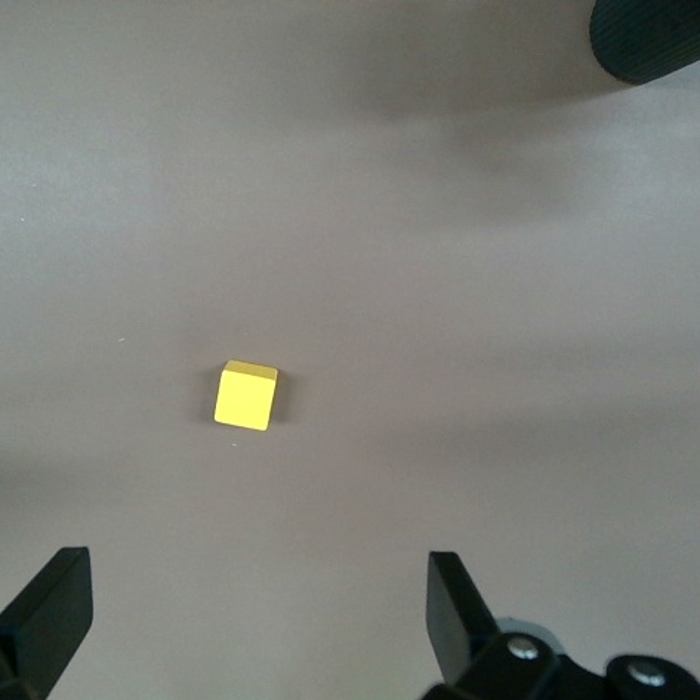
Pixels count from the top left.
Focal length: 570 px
**what's the side-to-side gap from the fingers to the block at (246, 398)
[A] right 4 centimeters [B] left 4 centimeters**
B

**Is the block at (246, 398) beyond where the jaws end up after a 60 centimeters advance along their pointing direction?
[A] No [B] Yes**
A

